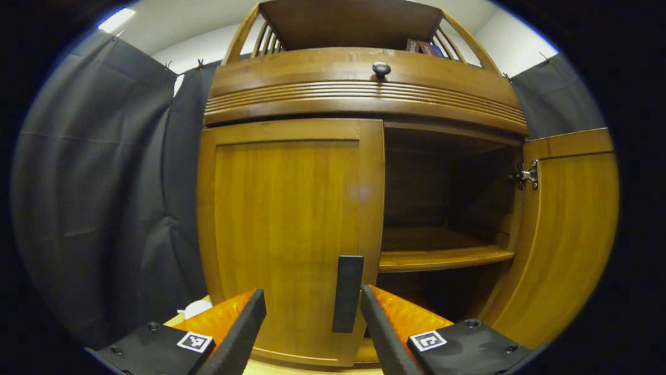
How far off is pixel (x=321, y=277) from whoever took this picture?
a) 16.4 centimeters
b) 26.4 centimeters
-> b) 26.4 centimeters
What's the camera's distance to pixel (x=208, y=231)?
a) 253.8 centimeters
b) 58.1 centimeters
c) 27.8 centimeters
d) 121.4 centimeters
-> c) 27.8 centimeters
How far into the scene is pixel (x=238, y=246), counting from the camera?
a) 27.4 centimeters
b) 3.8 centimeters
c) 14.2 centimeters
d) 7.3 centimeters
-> a) 27.4 centimeters
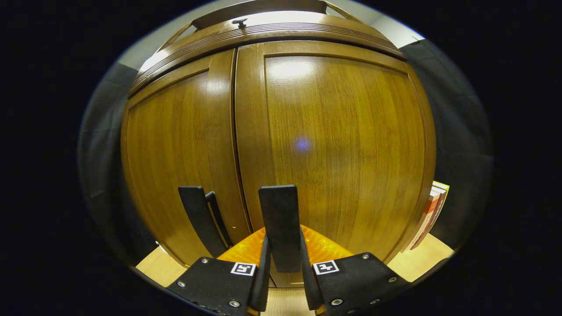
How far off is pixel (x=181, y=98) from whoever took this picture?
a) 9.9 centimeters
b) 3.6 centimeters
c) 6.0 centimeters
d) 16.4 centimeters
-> d) 16.4 centimeters
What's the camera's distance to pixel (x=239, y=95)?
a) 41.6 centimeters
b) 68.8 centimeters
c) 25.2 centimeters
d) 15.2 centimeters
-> d) 15.2 centimeters
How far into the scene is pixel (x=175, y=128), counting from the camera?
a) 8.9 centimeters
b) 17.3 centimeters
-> b) 17.3 centimeters
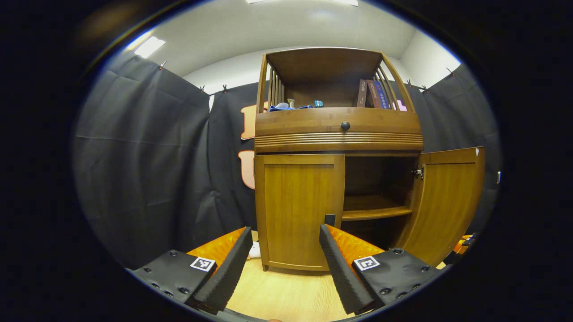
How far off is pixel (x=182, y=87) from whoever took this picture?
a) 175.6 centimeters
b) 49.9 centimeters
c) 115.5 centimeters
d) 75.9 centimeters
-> d) 75.9 centimeters
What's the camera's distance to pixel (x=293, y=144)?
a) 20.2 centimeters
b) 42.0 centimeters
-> b) 42.0 centimeters
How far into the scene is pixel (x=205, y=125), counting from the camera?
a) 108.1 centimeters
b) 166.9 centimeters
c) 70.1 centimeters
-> a) 108.1 centimeters
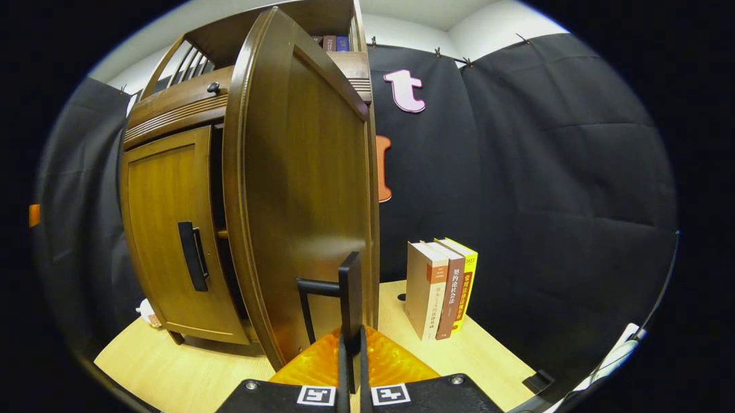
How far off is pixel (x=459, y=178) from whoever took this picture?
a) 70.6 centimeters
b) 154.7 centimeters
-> a) 70.6 centimeters
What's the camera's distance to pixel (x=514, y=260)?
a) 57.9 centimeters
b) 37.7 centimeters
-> a) 57.9 centimeters
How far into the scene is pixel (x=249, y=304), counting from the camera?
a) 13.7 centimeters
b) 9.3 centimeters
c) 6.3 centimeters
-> b) 9.3 centimeters
